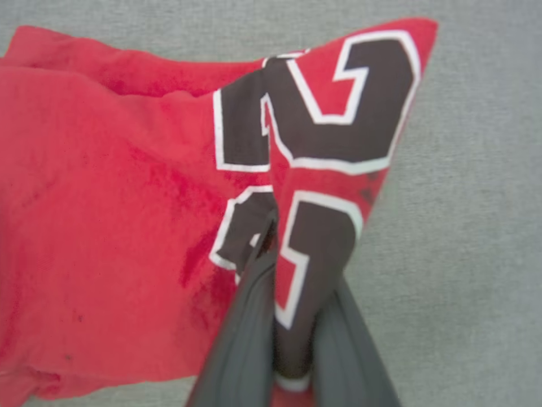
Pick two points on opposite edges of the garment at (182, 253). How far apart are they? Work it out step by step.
True size: about 16.1 cm
Endpoints: (179, 62), (185, 375)
Size in the image = sqrt((185 - 179)^2 + (375 - 62)^2) = 313 px
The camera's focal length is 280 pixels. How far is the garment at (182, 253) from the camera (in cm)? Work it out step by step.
Distance from the camera = focal length * true size / size in the image = 280 * 16.1 / 313 = 14.4 cm
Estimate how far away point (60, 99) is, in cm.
12.8
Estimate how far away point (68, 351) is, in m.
0.13
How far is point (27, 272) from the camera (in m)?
0.13
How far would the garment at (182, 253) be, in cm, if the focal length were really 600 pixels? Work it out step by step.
Distance from the camera = focal length * true size / size in the image = 600 * 16.1 / 313 = 30.9 cm
